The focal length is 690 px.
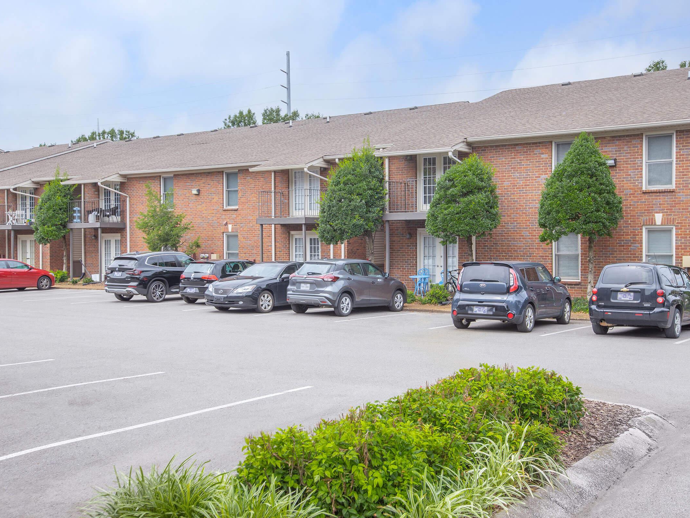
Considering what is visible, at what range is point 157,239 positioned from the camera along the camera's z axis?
28784 mm

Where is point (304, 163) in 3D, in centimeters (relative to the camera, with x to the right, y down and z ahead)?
(-149, -352, 2557)

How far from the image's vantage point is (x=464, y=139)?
74.7 feet

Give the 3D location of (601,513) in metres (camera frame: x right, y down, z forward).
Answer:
(1.73, 1.72, 4.70)

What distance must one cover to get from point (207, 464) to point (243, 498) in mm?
1666

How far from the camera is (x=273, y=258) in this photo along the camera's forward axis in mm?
28005

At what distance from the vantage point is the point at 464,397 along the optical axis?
5.64 m

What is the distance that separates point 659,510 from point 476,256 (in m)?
18.8

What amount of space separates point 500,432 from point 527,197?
18.1m

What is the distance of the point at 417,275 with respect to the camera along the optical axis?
24.7m

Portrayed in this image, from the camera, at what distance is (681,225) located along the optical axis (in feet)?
65.2

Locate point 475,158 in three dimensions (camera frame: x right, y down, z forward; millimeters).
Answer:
(4044, -3110, 21470)

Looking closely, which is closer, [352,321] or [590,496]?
[590,496]

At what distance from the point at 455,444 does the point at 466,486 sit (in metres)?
0.28

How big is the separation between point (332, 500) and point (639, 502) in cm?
237

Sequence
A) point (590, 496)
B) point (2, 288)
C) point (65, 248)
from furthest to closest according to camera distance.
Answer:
point (65, 248) → point (2, 288) → point (590, 496)

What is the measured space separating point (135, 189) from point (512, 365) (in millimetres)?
26238

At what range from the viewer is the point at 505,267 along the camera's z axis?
15.1 m

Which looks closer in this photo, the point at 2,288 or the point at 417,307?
the point at 417,307

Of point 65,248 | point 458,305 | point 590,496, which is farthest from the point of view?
point 65,248

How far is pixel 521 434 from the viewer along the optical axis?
5.18 meters

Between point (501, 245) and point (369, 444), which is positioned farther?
point (501, 245)

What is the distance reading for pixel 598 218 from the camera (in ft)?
62.2
